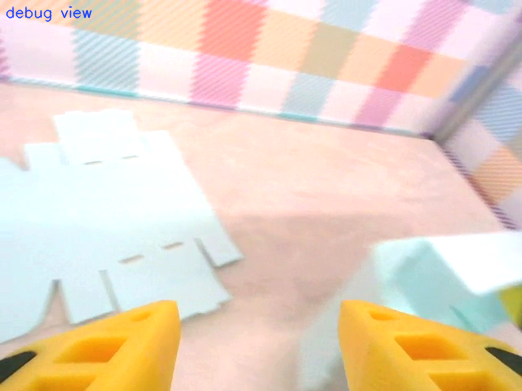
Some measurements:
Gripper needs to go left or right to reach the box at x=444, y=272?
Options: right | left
right
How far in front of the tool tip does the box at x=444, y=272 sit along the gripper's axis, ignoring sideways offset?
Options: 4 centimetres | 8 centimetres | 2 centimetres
8 centimetres
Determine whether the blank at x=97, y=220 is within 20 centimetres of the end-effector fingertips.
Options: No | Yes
No
